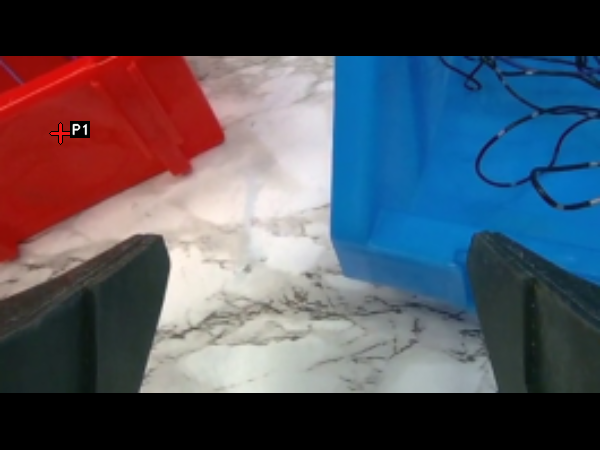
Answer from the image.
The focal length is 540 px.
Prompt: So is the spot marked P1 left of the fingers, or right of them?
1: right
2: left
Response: 2

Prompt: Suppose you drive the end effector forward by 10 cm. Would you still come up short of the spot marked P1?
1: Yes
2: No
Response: 2

